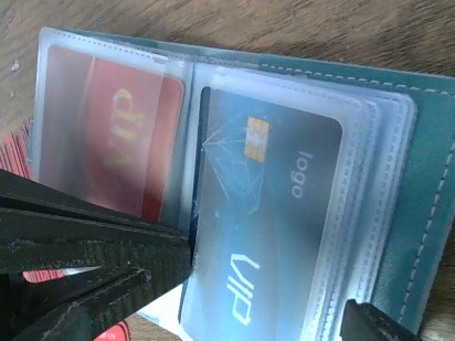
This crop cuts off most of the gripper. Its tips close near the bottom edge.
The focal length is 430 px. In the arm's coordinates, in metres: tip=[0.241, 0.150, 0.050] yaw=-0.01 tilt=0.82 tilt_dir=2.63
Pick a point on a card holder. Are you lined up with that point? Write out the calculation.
Card holder: at (434, 184)
Spot straight below the gripper: (279, 300)
Offset right in the picture ≈ 0.036 m
Offset up in the picture ≈ 0.032 m
Picture right, in the arm's axes = (cos(yaw), sin(yaw)) = (cos(-0.01), sin(-0.01)) = (1.000, -0.010)
Picture up, in the arm's axes = (-sin(yaw), cos(yaw)) = (0.010, 1.000)
Move = offset right · picture right + offset up · picture up = 0.036 · (1.000, -0.010) + 0.032 · (0.010, 1.000) = (0.036, 0.032) m
New position = tip + move = (0.241, 0.150) + (0.036, 0.032) = (0.277, 0.182) m
Distance to move = √(0.036² + 0.032²) = 0.048 m
Lined up (within 0.02 m)? 0.048 ≥ 0.02, so no
